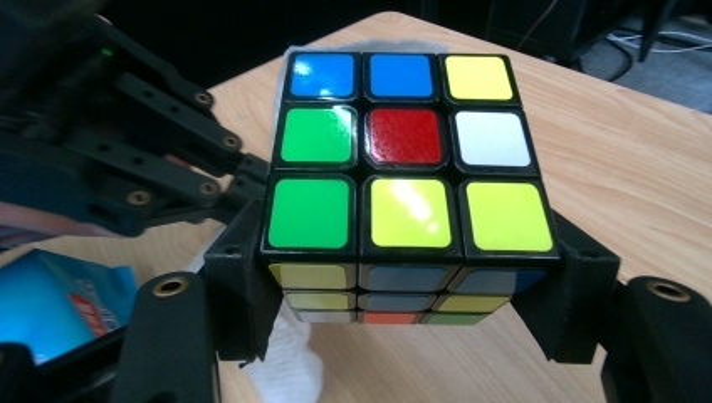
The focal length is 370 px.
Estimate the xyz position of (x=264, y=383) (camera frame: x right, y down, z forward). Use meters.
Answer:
(-0.048, 0.097, 0.192)

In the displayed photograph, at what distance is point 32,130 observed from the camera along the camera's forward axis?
0.332ft

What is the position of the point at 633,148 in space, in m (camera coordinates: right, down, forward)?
(0.212, -0.040, 0.276)

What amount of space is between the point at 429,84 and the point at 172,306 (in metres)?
0.063

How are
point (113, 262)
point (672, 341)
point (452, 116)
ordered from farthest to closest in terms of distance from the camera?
point (113, 262)
point (452, 116)
point (672, 341)

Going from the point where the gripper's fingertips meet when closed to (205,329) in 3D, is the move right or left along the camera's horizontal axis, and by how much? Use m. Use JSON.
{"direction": "left", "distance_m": 0.031}

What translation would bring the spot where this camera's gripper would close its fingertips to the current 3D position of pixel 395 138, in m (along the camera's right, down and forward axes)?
(-0.001, -0.019, -0.042)

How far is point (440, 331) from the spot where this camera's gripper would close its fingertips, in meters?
0.115

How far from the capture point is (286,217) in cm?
6.6

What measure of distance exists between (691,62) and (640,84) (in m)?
0.256

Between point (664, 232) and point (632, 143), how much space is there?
87 millimetres

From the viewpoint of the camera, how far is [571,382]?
0.176 m

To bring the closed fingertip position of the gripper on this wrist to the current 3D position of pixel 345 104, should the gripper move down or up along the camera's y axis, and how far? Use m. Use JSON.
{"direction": "up", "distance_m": 0.026}

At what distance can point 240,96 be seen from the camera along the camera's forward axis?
15.68 inches

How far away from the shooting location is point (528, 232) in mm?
65

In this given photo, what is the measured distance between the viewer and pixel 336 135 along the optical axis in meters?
0.071

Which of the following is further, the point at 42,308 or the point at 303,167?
the point at 42,308

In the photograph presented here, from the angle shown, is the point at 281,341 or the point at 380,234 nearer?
the point at 380,234

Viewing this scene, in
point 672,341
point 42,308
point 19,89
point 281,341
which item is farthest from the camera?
point 281,341

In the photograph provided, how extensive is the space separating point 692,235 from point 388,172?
0.252 metres

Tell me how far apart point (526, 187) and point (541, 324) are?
3.1 cm

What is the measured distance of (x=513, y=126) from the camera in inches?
2.84

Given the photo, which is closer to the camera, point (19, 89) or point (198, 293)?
point (198, 293)

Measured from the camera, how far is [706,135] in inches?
10.86

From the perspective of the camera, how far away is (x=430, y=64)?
0.078m

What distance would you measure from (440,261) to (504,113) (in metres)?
0.033

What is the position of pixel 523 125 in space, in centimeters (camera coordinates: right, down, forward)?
(3.3, -1.5, 7.3)
